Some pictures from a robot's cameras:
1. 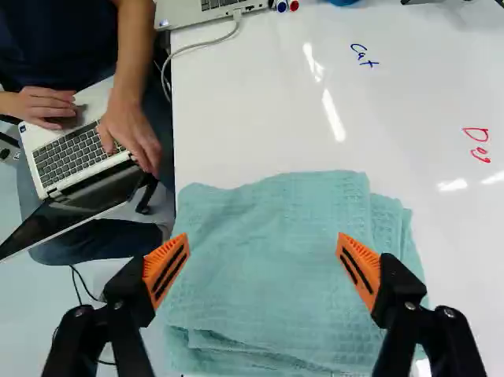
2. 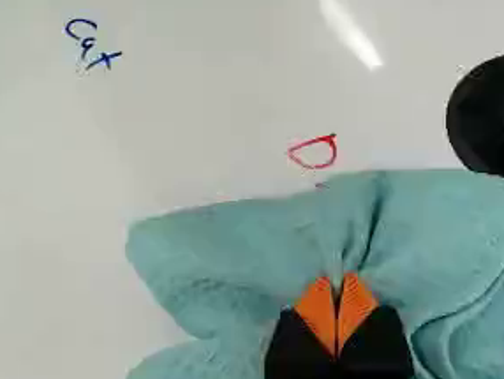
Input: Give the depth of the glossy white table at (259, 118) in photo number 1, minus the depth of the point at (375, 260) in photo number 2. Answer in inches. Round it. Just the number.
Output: 3
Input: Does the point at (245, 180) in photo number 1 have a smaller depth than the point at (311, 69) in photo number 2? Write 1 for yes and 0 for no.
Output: 1
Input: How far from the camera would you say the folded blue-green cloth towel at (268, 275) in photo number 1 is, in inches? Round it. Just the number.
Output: 7
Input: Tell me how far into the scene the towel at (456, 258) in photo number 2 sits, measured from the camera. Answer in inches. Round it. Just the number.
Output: 7
